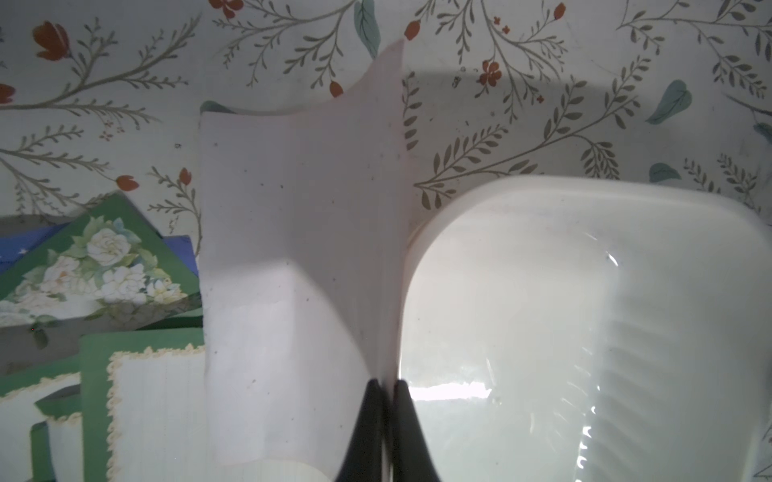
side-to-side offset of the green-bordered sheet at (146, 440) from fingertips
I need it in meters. 0.120 left
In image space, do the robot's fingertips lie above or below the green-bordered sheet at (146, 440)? above
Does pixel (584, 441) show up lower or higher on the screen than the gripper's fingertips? lower
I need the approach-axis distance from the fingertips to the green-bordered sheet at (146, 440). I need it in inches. 0.6
